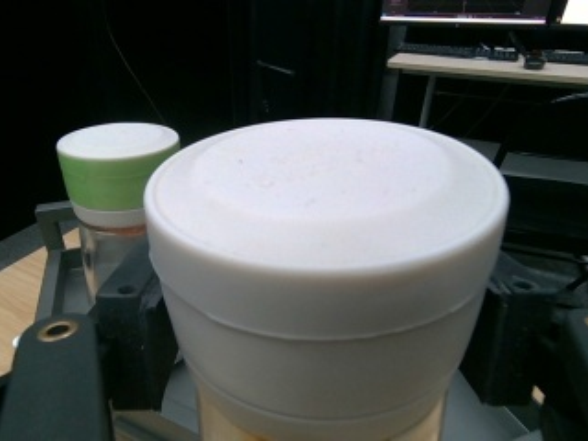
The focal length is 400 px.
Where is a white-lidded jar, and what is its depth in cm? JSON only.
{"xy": [331, 267], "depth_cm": 5.0}
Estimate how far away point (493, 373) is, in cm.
7.3
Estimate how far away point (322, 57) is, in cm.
206.5
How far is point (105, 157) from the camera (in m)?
0.170
